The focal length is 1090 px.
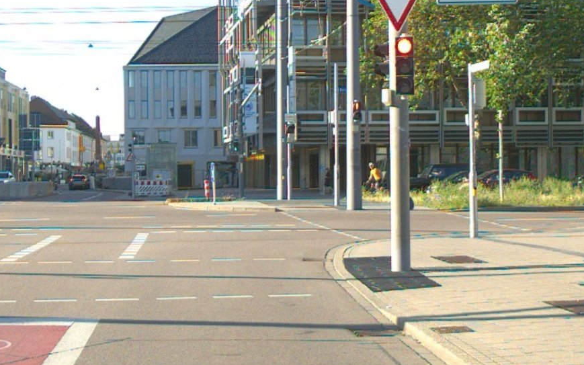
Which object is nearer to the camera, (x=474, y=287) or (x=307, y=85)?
(x=474, y=287)

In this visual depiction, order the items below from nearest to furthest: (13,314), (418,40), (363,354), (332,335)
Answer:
(363,354) < (332,335) < (13,314) < (418,40)

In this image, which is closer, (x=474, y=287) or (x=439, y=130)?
(x=474, y=287)

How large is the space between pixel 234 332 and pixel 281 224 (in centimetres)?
1780

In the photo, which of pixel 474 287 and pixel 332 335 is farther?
pixel 474 287

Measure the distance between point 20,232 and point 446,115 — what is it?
50205 millimetres

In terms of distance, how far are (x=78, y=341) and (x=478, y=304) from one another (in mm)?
4557

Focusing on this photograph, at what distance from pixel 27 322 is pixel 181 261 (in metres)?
7.00

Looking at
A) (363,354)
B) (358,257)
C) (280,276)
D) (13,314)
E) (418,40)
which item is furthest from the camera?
(418,40)

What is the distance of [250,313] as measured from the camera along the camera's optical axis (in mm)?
11307

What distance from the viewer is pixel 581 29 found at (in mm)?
61976

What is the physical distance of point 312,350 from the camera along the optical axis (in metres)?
9.18

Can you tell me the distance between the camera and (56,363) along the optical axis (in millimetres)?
8378

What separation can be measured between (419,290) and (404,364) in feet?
15.4

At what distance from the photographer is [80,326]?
34.0 ft

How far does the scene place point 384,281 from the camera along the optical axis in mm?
14315

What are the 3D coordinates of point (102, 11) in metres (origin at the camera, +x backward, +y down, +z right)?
(-37.98, -5.75, -6.68)

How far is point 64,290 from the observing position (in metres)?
13.2

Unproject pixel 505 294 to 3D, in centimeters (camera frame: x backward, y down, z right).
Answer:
(-1257, 122, 244)

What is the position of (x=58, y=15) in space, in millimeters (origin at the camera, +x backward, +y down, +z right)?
(-37954, -5603, -8231)

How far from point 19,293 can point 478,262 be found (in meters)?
7.47

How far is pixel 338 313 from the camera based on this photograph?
1161 cm

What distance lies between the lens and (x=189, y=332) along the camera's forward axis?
396 inches
